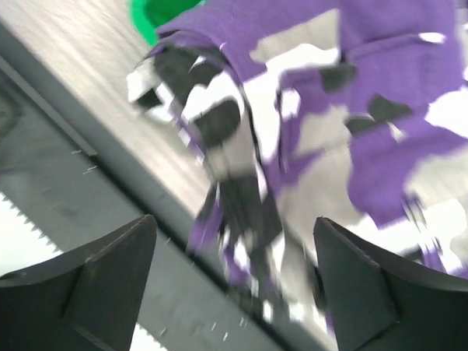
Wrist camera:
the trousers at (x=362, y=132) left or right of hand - Right
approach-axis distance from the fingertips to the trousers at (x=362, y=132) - 8 cm
